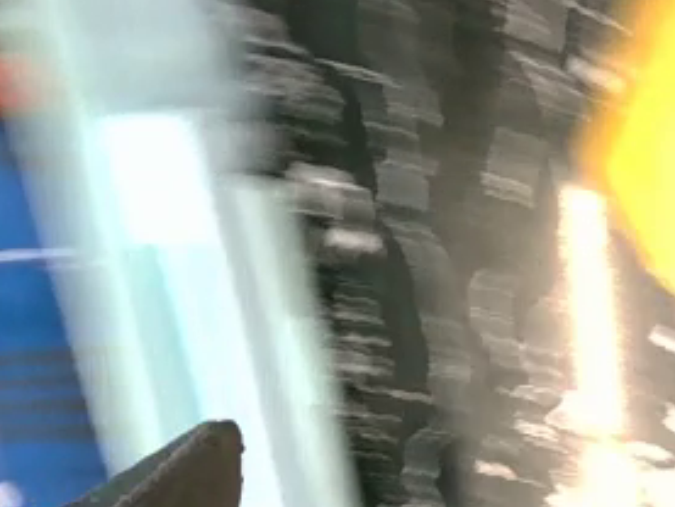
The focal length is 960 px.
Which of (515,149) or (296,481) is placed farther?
(296,481)

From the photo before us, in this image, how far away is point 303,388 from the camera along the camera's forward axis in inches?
16.34

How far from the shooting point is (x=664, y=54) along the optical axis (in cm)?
25.3

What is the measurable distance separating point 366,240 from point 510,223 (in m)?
0.069

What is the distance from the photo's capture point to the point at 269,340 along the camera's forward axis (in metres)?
0.401

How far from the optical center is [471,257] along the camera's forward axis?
385 mm

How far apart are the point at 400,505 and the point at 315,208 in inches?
5.55

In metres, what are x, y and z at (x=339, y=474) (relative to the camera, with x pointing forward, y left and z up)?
(0.443, -0.002, -0.102)

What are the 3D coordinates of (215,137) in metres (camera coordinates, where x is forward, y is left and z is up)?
(0.401, 0.048, 0.046)

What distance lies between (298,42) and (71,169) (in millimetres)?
121

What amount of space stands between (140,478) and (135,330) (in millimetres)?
232

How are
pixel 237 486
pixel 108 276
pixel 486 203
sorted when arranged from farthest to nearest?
pixel 486 203 → pixel 108 276 → pixel 237 486

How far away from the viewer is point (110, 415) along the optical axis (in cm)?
33.9

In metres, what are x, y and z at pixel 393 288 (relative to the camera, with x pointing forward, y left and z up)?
(0.410, -0.025, -0.015)

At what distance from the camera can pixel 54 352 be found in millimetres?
352

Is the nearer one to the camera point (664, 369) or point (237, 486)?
point (237, 486)

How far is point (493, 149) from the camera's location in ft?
1.212

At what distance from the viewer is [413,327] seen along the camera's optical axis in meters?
0.409

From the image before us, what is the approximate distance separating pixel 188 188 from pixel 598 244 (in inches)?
5.95

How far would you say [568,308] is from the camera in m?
0.365

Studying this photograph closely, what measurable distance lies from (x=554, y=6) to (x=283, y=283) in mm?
159

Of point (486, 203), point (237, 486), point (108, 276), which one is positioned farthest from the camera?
point (486, 203)

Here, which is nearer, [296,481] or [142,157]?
[142,157]
